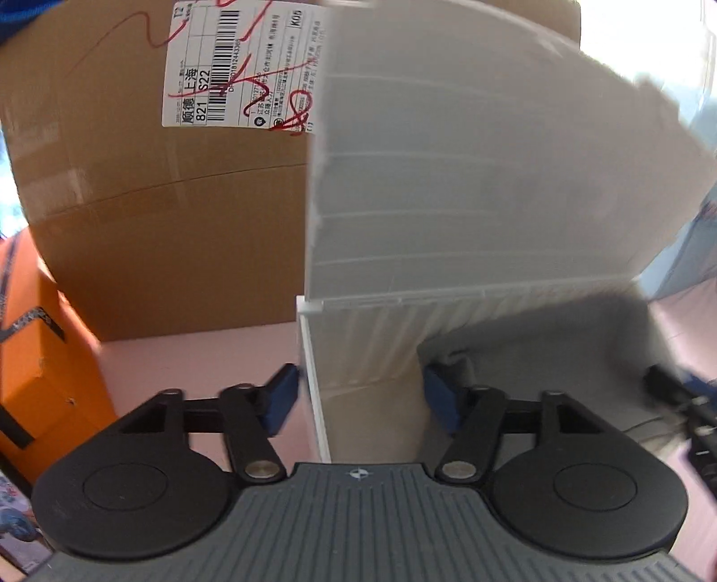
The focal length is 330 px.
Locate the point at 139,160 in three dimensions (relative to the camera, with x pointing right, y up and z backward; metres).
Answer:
(-0.132, 0.080, -0.158)

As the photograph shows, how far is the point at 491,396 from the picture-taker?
9.3cm

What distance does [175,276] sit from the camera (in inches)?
8.62

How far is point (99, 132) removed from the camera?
0.452 ft

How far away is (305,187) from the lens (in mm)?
196

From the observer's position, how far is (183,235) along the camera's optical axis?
0.20 meters

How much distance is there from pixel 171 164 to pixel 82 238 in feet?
0.31

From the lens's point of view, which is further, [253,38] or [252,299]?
[252,299]

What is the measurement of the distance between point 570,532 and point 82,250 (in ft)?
0.94

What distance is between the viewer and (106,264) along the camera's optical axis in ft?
0.64

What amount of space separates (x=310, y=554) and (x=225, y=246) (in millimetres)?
204

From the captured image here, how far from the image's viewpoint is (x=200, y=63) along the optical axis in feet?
0.44

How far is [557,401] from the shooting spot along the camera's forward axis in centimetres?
8.5

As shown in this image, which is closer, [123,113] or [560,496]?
[560,496]

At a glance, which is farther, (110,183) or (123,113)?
(110,183)

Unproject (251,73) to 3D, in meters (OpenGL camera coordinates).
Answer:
(-0.058, 0.118, -0.145)

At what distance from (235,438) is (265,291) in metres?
0.19

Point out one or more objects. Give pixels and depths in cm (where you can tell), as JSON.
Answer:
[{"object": "orange box", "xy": [41, 358]}, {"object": "big cardboard box", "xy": [148, 215], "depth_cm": 18.2}]
